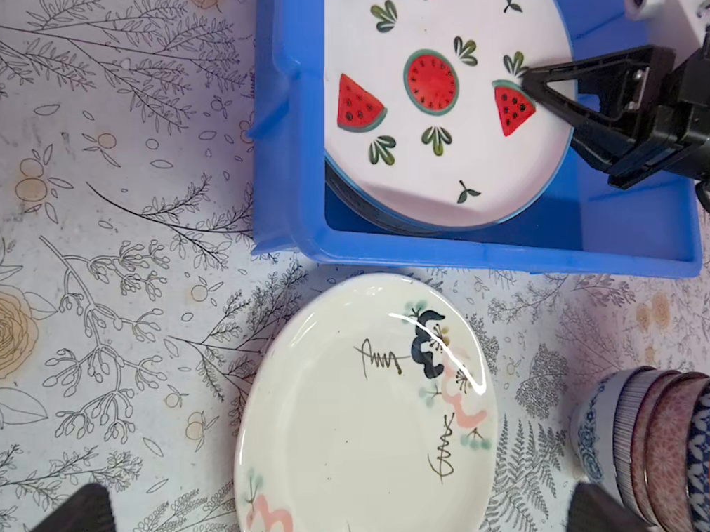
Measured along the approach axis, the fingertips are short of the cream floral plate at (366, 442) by 15.8 centimeters.
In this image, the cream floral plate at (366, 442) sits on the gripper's right.
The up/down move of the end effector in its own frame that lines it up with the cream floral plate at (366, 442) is 16.0 centimeters down.
